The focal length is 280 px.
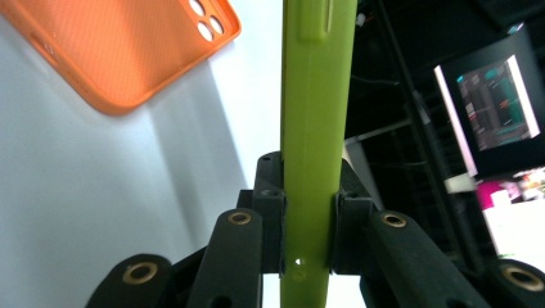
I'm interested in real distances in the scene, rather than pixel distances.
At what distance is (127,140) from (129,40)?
0.057 metres

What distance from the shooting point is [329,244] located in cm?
8.1

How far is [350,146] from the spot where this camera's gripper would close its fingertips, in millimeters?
1573

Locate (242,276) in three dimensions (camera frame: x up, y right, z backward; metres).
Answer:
(-0.022, -0.005, -0.051)

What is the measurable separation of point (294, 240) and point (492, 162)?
150.2 centimetres

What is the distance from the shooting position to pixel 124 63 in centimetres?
14.1

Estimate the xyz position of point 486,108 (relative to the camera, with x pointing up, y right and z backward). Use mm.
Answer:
(201, 932, -1199)

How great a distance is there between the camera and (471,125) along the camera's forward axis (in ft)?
4.058

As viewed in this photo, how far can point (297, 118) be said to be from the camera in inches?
2.83

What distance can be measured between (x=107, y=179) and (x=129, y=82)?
51mm

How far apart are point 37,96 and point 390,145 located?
163.4 cm

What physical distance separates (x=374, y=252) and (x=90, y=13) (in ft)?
0.524

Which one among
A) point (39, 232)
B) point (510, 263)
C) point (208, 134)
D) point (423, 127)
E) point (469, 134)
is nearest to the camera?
point (510, 263)

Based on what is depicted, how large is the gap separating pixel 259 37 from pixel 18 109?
0.740ft

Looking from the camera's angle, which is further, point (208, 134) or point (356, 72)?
point (356, 72)

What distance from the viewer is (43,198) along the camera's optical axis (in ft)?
0.326

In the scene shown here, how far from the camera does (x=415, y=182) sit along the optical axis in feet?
5.095

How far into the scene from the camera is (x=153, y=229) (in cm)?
13.1

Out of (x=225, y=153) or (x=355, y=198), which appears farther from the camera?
(x=225, y=153)

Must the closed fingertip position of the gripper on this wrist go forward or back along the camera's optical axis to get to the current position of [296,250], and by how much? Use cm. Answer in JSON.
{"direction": "back", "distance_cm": 3.1}

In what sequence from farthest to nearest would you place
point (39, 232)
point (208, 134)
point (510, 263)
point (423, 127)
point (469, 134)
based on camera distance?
point (469, 134) → point (423, 127) → point (208, 134) → point (39, 232) → point (510, 263)

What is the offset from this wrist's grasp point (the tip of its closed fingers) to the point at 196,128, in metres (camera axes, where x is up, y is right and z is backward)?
(0.024, -0.056, -0.060)

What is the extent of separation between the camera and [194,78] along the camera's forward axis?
0.185m

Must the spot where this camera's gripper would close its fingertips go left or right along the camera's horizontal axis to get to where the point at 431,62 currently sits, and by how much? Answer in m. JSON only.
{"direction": "right", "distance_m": 0.696}

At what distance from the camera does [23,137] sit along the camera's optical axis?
0.328 ft

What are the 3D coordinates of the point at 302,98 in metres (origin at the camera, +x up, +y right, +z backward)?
(0.014, 0.008, -0.070)

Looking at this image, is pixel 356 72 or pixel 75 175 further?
pixel 356 72
